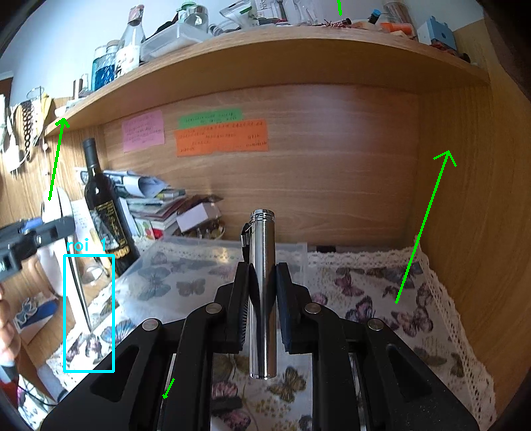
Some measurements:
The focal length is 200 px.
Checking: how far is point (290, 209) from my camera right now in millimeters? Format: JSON {"estimate_mm": 427}
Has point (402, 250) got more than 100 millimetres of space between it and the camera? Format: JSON {"estimate": true}
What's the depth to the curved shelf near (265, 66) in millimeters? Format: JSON {"estimate_mm": 208}
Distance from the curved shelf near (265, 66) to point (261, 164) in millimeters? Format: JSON {"estimate_mm": 209}
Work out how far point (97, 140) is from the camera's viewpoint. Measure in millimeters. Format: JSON {"estimate_mm": 401}
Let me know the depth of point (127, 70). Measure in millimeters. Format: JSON {"estimate_mm": 183}
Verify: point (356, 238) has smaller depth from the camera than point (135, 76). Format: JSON {"estimate": false}
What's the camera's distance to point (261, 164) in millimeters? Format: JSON {"estimate_mm": 399}
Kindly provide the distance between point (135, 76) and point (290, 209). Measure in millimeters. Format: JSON {"estimate_mm": 366}
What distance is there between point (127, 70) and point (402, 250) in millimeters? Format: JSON {"estimate_mm": 562}
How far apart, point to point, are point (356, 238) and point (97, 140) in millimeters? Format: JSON {"estimate_mm": 721}
